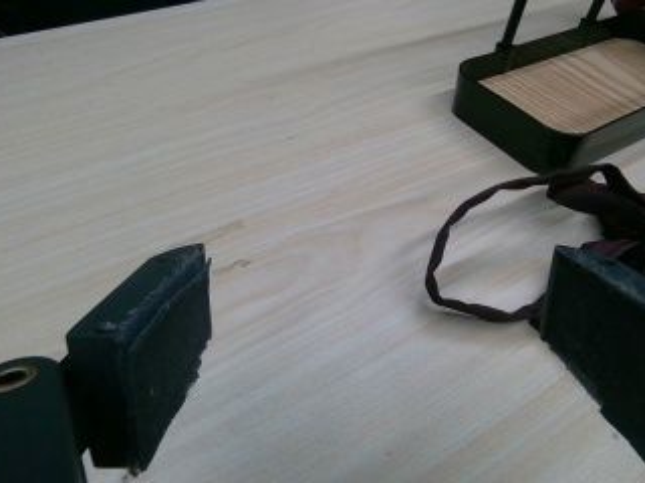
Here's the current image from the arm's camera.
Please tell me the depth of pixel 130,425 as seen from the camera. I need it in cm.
6.8
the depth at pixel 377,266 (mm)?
213
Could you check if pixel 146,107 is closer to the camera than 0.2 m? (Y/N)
N
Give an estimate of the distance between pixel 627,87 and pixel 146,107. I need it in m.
0.343
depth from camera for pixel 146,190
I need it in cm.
25.3
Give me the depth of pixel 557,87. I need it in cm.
30.3
